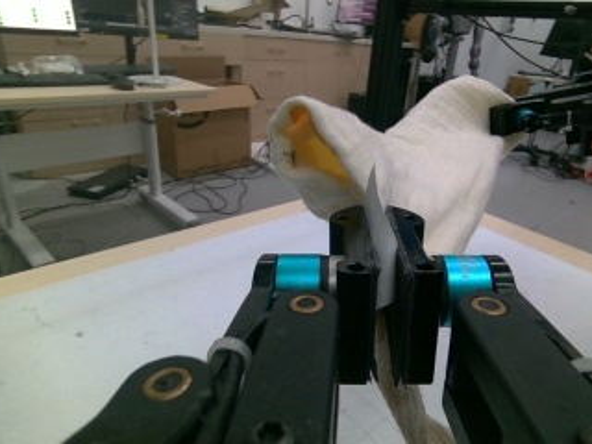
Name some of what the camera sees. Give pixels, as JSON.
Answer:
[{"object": "cloth", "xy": [420, 167]}]

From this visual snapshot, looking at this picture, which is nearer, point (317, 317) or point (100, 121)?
point (317, 317)

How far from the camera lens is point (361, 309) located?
7.9cm

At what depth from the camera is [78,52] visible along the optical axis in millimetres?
2196

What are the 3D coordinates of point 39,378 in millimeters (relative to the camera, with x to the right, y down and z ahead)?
(-190, 117, 317)

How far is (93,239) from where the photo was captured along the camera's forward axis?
5.956 feet

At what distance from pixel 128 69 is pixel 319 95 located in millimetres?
1837

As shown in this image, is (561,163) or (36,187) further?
(561,163)

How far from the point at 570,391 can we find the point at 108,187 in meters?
2.397

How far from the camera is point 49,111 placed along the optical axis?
7.537 ft

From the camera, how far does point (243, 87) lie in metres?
2.459

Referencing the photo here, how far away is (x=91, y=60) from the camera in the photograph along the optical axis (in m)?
2.231

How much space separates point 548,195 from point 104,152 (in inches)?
108.59

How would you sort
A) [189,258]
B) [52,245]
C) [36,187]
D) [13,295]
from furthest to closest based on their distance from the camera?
1. [36,187]
2. [52,245]
3. [189,258]
4. [13,295]

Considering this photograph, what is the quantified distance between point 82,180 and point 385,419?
236.1 cm

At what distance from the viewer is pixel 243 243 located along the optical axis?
51.4 cm

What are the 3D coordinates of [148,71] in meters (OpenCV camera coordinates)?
(-0.635, -0.658, 1.812)

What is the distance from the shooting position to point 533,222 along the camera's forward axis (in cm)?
226.0
